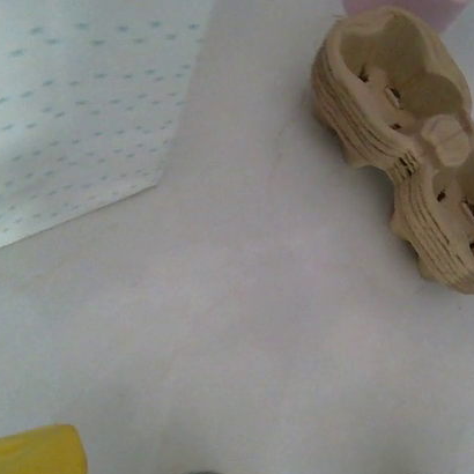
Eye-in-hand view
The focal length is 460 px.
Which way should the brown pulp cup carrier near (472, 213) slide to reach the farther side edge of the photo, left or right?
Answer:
left
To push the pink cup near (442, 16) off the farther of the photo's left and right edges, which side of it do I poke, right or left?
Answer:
right
